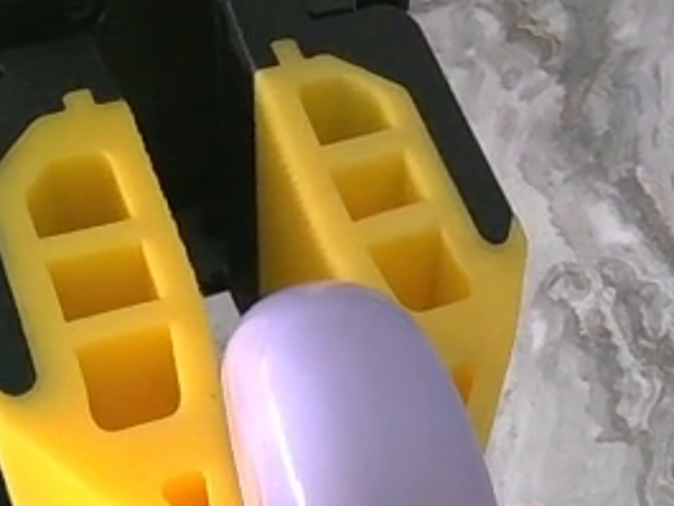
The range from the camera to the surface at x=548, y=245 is 504 mm.
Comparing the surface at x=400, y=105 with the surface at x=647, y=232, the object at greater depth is the surface at x=647, y=232.
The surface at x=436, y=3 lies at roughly 699 mm from the camera.
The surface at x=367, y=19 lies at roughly 137 mm from the camera.
